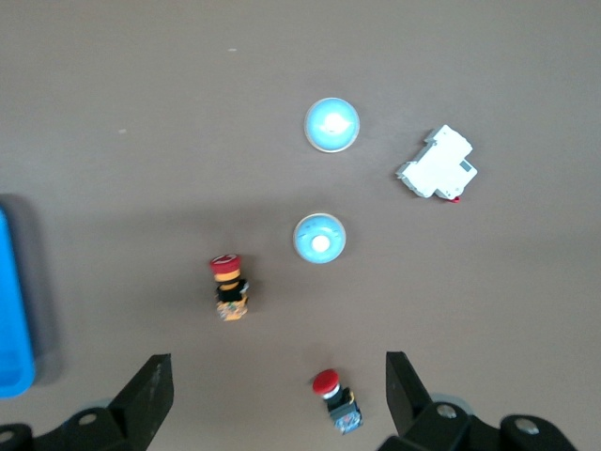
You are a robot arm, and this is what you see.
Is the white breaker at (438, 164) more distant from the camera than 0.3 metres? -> Yes.
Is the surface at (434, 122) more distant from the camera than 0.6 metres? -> No.
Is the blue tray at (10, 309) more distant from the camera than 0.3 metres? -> Yes.
